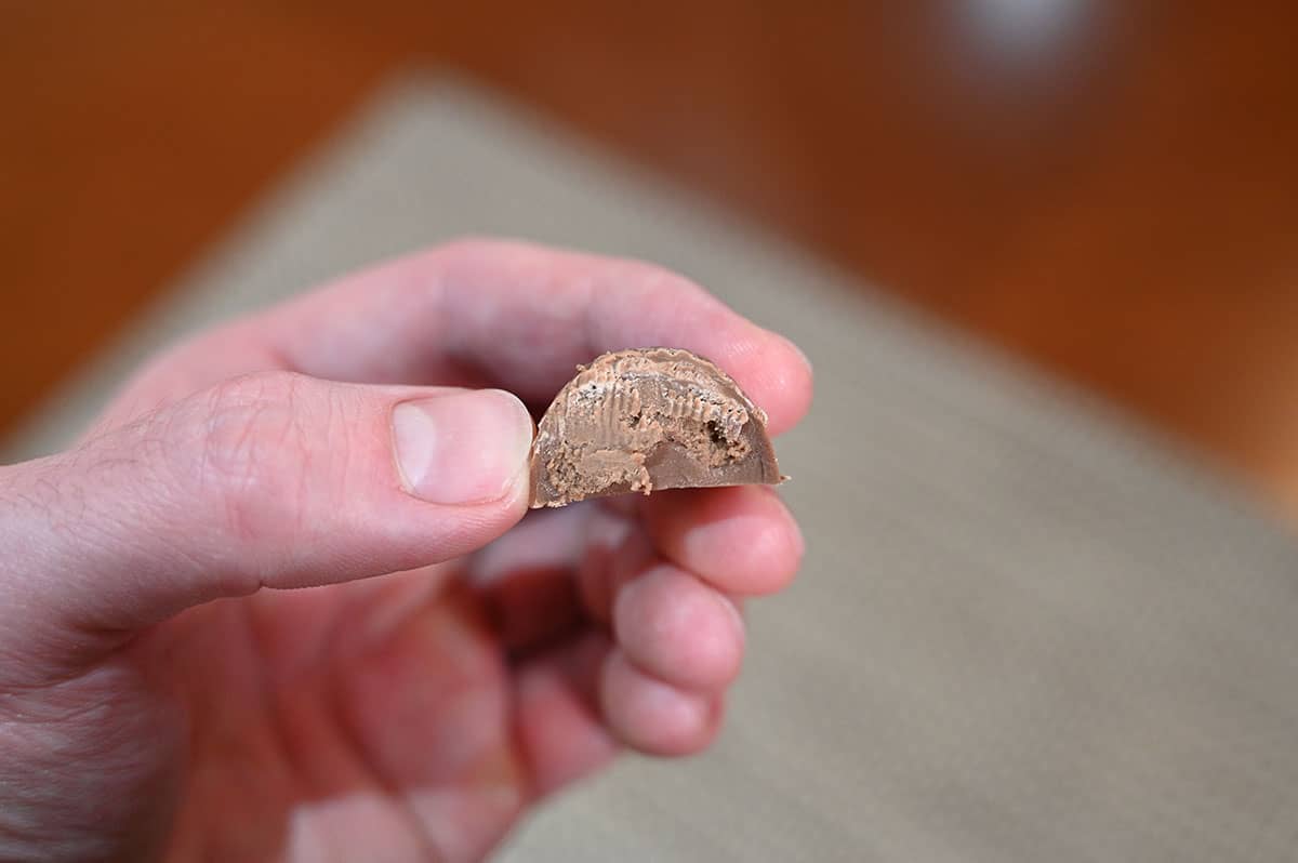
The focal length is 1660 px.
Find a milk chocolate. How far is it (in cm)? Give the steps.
Position in the image: (648, 428)
Opposite edges: (533, 441), (765, 417)
Apparent span = √((765 - 533)² + (441 - 417)²) = 233 px
Actual span ≈ 2.7 cm
Distance from the camera = focal length × actual span / apparent span = 1660 × 2.7 / 233 = 19.2 cm
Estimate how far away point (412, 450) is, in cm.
18.8
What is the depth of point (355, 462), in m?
0.183
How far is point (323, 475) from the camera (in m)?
0.181
